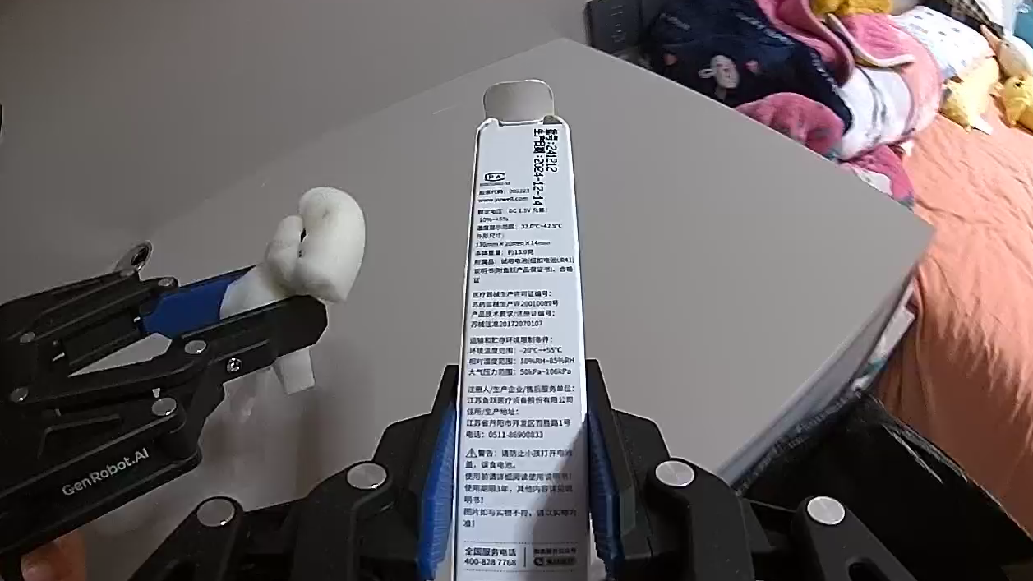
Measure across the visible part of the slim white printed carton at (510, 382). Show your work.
Real size ~ 2.7 cm
Edges: (458, 382), (586, 382)
Size in pixels = 586 - 458 = 128 px
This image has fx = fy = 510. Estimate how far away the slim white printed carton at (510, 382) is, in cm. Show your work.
Distance = focal length * real size / size in pixels = 510 * 2.7 / 128 = 10.8 cm
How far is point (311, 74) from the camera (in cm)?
47.5
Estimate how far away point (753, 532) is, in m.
0.066
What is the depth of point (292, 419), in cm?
27.1
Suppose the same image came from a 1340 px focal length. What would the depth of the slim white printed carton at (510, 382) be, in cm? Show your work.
Distance = focal length * real size / size in pixels = 1340 * 2.7 / 128 = 28.3 cm
